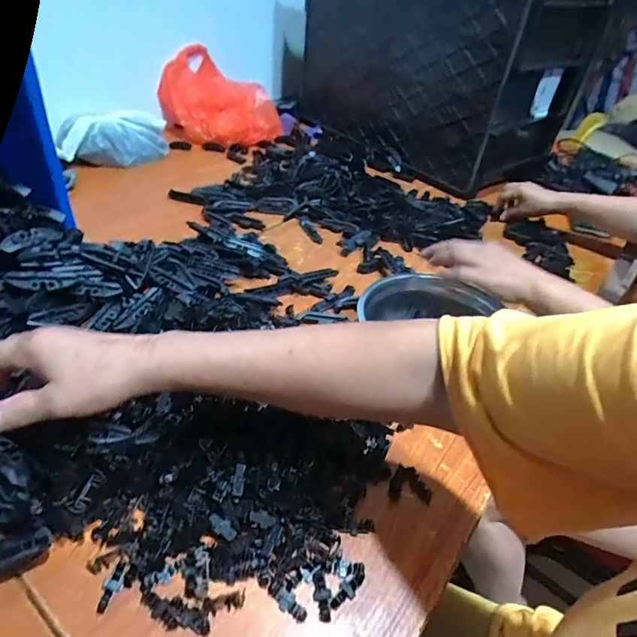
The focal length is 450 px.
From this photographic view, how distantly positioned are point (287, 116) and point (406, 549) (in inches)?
45.44

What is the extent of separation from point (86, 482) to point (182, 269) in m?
0.310

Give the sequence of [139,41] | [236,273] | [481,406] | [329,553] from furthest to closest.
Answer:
1. [139,41]
2. [236,273]
3. [329,553]
4. [481,406]

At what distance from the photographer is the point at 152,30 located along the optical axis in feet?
3.564

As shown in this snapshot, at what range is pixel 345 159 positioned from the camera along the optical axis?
38.99 inches

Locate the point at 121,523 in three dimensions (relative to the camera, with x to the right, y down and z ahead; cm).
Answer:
(-16.1, 16.8, 36.9)

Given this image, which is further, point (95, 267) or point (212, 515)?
point (95, 267)

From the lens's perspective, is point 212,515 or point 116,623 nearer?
point 116,623

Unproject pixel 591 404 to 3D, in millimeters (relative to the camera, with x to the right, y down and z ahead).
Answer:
(140, 44, 231)

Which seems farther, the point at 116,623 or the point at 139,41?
the point at 139,41

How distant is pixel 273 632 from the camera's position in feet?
1.068

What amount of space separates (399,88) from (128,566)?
1.104 metres

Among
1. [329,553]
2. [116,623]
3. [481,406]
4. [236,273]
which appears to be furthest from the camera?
[236,273]

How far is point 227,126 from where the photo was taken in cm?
108.5

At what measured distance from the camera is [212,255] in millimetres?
652

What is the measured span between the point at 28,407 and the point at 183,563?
16.5 cm

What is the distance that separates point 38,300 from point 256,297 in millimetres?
251

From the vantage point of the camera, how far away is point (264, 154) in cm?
106.6

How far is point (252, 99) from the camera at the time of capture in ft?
4.066

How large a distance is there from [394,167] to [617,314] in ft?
3.018

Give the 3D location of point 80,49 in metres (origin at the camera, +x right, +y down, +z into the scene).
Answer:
(-0.604, -0.684, 1.145)

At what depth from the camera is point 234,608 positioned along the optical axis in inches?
13.17

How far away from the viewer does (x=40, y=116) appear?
488 mm
